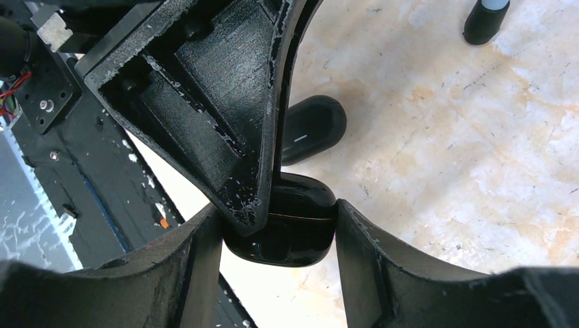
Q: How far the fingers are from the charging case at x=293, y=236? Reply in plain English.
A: That's about 2.2 cm.
